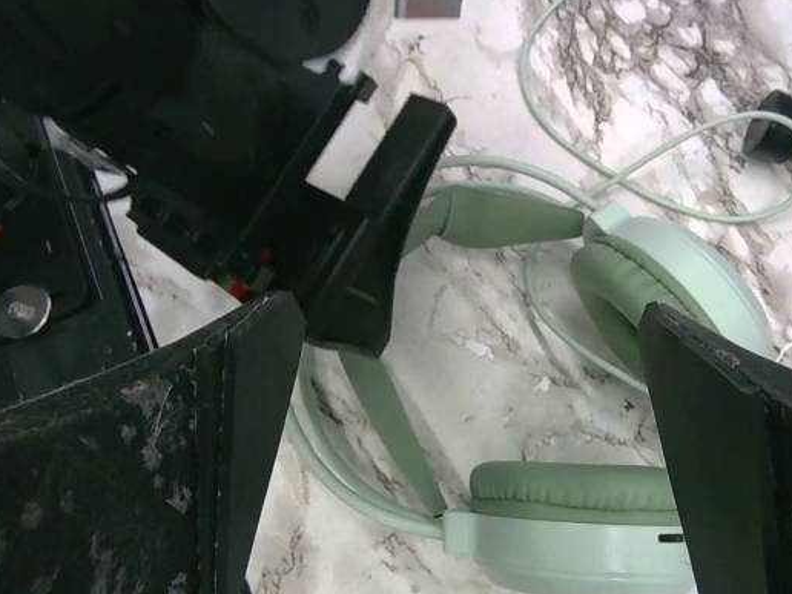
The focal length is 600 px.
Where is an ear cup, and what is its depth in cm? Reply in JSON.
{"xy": [548, 491], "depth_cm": 23.3}
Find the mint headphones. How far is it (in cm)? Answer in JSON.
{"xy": [565, 530], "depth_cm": 22.3}
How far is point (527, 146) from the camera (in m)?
0.377
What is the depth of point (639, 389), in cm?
32.5
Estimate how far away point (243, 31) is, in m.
0.113
